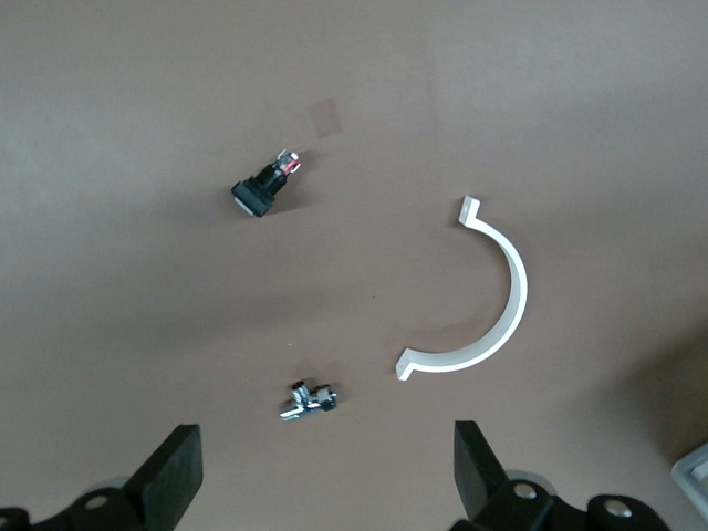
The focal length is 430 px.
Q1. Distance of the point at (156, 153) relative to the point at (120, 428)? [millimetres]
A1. 302 millimetres

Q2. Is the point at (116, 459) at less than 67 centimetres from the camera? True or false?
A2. true

